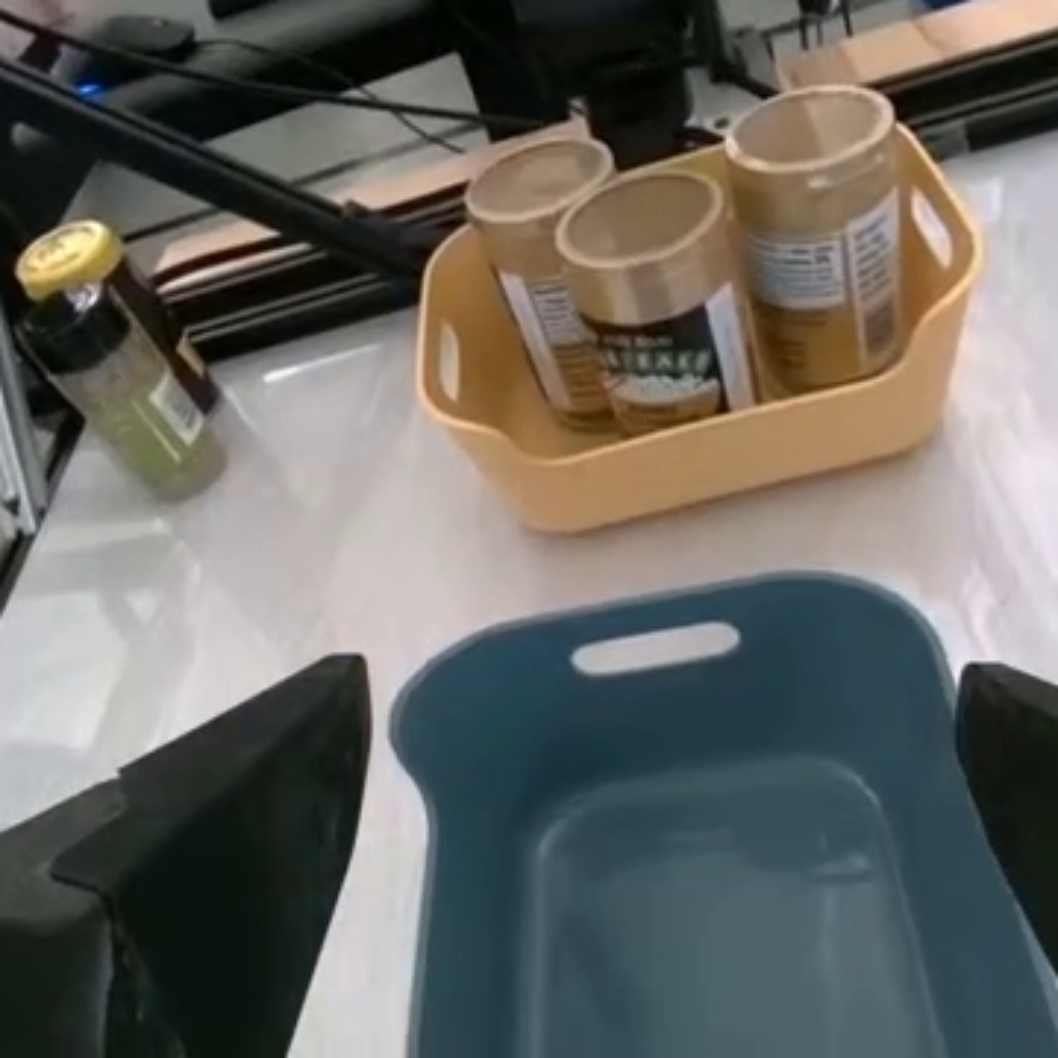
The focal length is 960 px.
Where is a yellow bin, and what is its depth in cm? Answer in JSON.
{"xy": [577, 483], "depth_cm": 36.0}
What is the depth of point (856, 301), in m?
0.357
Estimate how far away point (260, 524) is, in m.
0.459
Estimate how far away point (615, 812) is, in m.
0.303
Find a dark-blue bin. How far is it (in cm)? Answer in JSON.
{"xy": [715, 886], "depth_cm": 28.2}
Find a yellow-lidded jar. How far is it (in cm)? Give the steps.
Pixel: (518, 201)
Edges: (539, 145), (539, 383)
Span in the image = 383 − 145 = 238 px
Actual span ≈ 9.6 cm
Depth = focal length × actual span ÷ span in the image = 960 × 9.6 ÷ 238 = 38.7 cm
